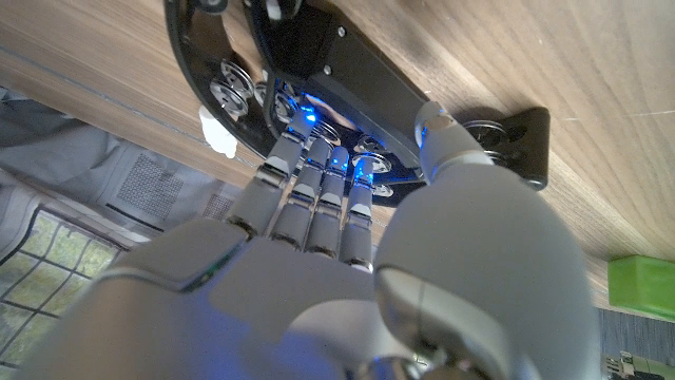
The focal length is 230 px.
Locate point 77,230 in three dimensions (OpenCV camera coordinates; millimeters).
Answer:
(-531, 61, 471)

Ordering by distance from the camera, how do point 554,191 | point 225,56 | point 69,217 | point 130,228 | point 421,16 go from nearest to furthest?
point 421,16 → point 225,56 → point 554,191 → point 69,217 → point 130,228

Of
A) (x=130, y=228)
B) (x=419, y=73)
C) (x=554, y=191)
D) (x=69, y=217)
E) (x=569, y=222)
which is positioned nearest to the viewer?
(x=419, y=73)

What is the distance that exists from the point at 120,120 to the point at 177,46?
44.6cm

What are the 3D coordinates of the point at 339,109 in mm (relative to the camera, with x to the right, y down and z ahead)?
(-1, -46, 132)

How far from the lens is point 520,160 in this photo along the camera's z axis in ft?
0.467

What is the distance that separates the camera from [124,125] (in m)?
0.446

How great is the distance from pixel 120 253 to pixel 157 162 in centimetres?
20.7

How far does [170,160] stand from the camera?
59.0cm

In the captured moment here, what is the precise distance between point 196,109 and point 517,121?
1.083ft

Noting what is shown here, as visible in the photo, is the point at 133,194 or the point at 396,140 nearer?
the point at 396,140

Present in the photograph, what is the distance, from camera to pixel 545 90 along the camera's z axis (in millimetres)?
134

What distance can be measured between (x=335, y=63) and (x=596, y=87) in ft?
0.454

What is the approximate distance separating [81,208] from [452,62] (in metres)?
0.713

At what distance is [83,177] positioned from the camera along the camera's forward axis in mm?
512

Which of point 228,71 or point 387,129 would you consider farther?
point 228,71

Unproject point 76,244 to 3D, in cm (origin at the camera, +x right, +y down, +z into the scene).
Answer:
(-53.1, 8.6, 46.9)

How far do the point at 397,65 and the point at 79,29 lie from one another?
0.965 feet

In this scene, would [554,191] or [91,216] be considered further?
[91,216]

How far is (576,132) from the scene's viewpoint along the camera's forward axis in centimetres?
15.3

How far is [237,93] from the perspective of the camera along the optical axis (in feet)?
0.585

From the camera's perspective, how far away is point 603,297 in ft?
1.647

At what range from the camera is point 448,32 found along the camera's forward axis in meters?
0.122
